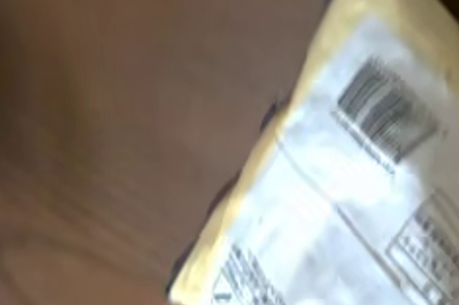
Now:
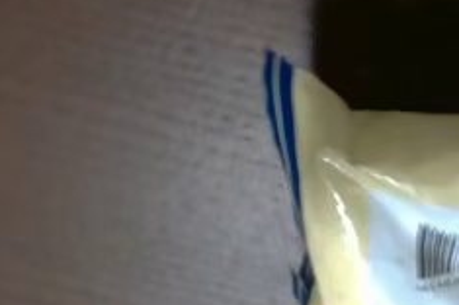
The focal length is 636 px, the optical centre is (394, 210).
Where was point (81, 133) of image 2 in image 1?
hidden
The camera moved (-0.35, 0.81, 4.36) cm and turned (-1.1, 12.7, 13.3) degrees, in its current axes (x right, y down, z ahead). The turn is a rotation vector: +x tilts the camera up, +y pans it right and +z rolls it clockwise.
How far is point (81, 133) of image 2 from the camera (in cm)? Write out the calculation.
Same point in image 1: hidden, so can't triangulate
Estimated depth: about 15.9 cm
